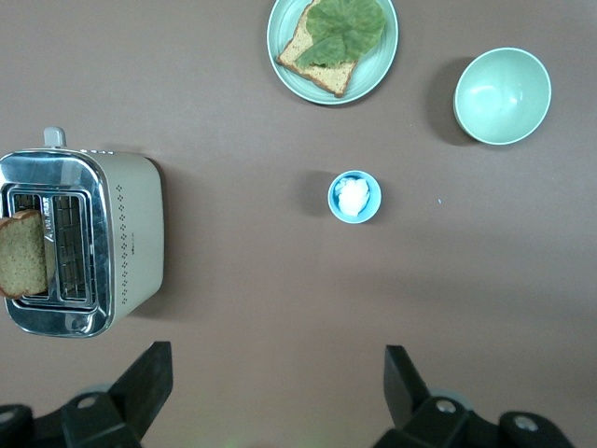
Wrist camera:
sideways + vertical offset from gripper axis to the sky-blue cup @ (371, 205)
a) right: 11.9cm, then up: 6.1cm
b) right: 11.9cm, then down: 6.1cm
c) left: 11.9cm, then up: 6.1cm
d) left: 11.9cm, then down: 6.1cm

a)

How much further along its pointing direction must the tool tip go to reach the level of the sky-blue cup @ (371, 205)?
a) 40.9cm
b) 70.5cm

a)

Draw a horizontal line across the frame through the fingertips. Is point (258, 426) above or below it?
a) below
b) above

a)

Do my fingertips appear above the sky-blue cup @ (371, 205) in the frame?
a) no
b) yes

a)

